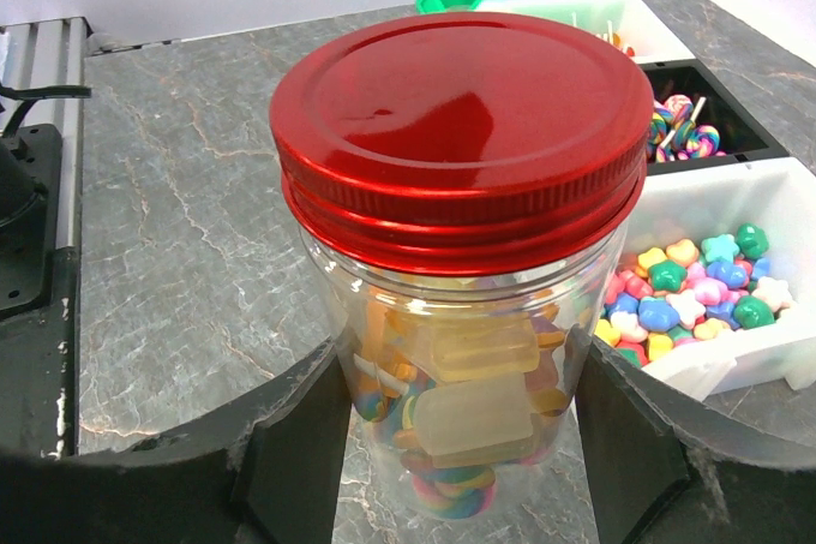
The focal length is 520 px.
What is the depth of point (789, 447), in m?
0.072
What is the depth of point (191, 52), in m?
0.525
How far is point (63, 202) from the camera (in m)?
0.384
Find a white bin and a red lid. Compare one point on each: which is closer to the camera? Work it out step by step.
White bin: pixel (815, 340), depth ≈ 25.0 cm
Red lid: pixel (461, 120), depth ≈ 7.7 cm
Depths: 7.7 < 25.0
Closer: red lid
